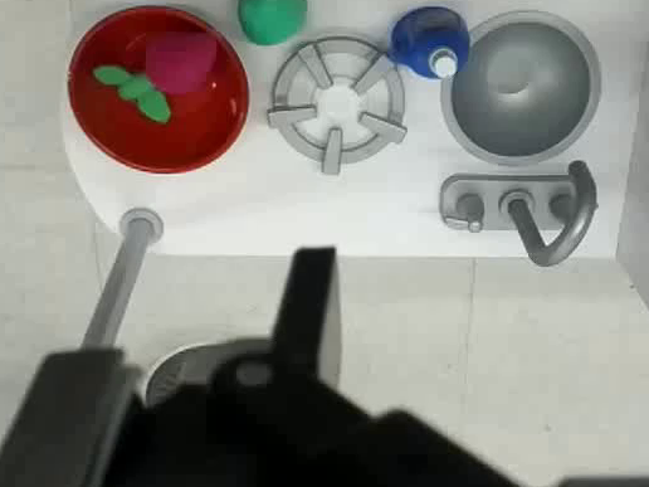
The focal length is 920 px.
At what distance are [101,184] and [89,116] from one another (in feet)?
0.367

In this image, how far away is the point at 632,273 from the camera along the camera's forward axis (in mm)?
909

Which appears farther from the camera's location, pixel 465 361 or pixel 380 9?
pixel 465 361

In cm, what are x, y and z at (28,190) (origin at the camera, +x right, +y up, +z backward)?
(-44.1, 8.2, -144.6)

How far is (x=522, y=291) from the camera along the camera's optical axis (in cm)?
149.7

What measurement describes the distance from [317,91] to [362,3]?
95 mm

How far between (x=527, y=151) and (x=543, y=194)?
4.7 centimetres

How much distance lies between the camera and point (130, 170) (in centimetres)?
94.8

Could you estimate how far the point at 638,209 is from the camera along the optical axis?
2.923 ft

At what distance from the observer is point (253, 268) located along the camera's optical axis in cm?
149.0

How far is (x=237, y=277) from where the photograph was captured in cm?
149.8

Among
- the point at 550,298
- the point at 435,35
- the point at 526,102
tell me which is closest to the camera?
the point at 435,35

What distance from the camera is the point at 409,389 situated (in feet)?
5.199

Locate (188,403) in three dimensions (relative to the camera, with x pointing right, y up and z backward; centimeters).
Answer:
(-1.7, -2.0, -12.2)

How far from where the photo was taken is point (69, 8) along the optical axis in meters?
1.322

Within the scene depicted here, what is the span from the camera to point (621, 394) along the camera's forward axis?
5.199 ft

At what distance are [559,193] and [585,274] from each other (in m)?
0.606

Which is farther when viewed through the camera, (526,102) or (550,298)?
(550,298)

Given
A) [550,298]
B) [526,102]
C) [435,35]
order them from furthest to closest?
[550,298] → [526,102] → [435,35]

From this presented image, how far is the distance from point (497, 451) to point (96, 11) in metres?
1.089

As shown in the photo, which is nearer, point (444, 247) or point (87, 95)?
point (87, 95)

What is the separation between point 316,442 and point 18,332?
153.8 cm

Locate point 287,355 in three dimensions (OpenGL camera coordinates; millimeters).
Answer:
(-5, -15, -124)
